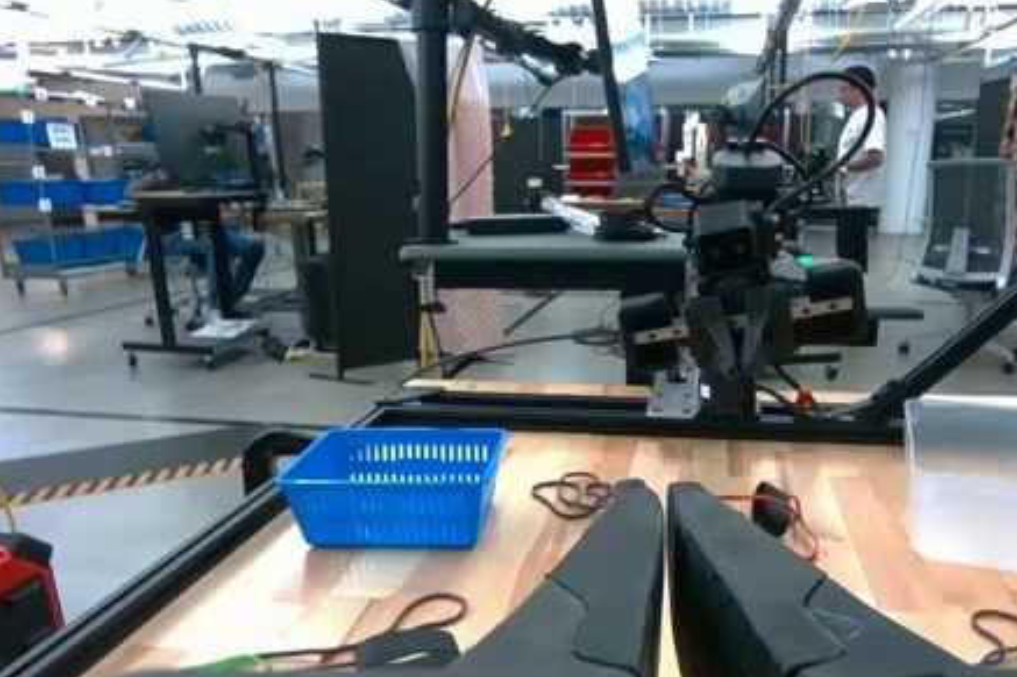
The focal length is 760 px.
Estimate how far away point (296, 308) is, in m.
5.020
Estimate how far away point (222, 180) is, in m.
4.001
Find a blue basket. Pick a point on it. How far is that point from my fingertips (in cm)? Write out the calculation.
Where the fingertips would meet: at (665, 513), depth ≈ 11.0 cm
Blue basket: at (389, 487), depth ≈ 52.6 cm
Ahead = object depth - fingertip depth = 52.6 - 11.0 = 41.6 cm
Right of the fingertips ≈ -15.3 cm
Down from the fingertips ≈ 5.5 cm
Straight-line distance = √(ahead² + right² + down²) = √(41.6² + (-15.3)² + 5.5²) = 44.7 cm
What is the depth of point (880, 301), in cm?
113.9
